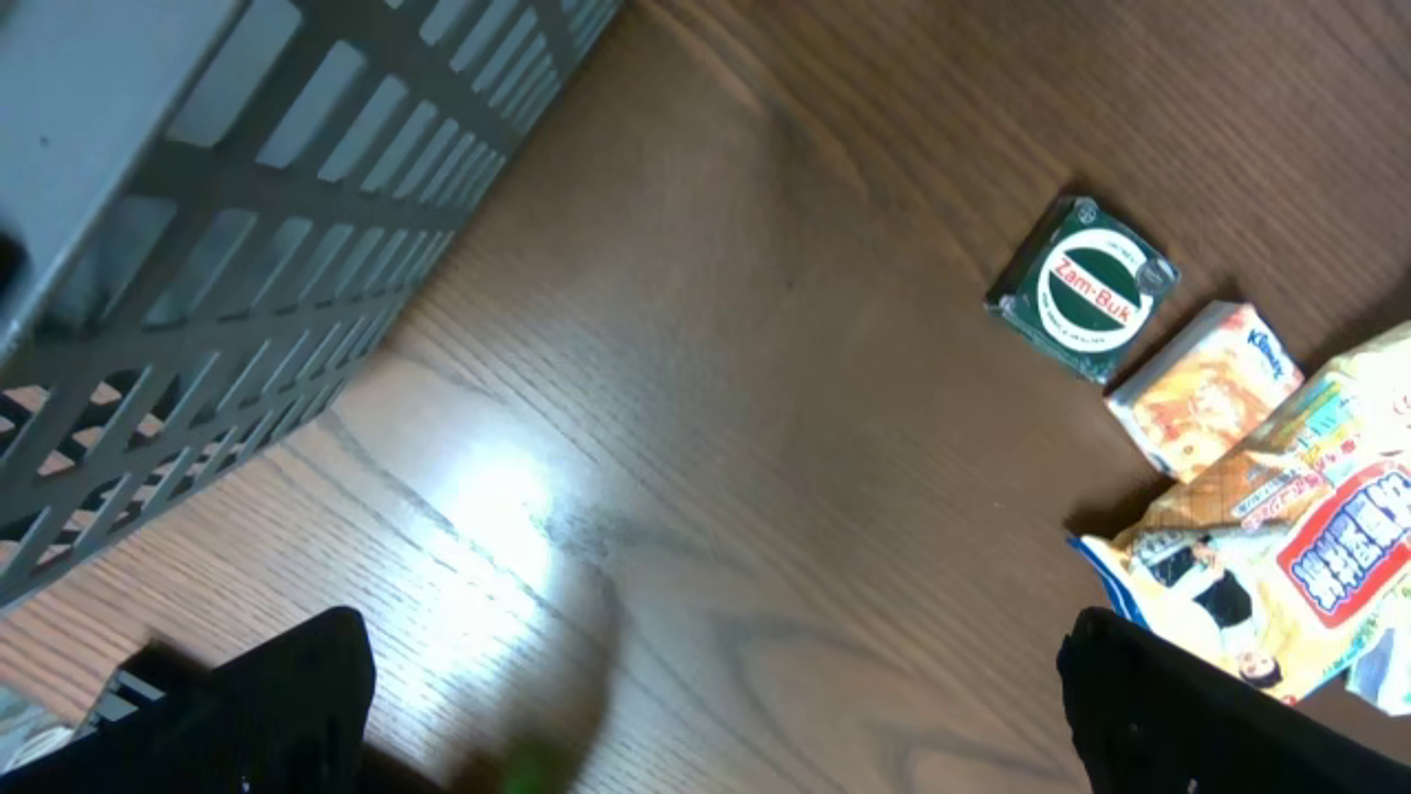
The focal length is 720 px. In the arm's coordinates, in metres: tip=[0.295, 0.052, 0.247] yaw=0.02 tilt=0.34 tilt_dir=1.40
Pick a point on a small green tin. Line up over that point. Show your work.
Small green tin: at (1081, 290)
Going straight down, the gripper lands at: (672, 402)
Gap right in the image ≈ 0.185 m
Gap up in the image ≈ 0.056 m
Image right, in the arm's axes = (cos(yaw), sin(yaw)) = (cos(0.02), sin(0.02)) = (1.000, 0.020)
Image up, in the arm's axes = (-sin(yaw), cos(yaw)) = (-0.020, 1.000)
Move = gap right × image right + gap up × image up = 0.185 × (1.000, 0.020) + 0.056 × (-0.020, 1.000) = (0.184, 0.060) m
Target = tip + move = (0.295, 0.052) + (0.184, 0.060) = (0.479, 0.112) m
Distance to move = √(0.184² + 0.060²) = 0.194 m
Lined up to begin with (within 0.02 m)? 0.194 ≥ 0.02, so no
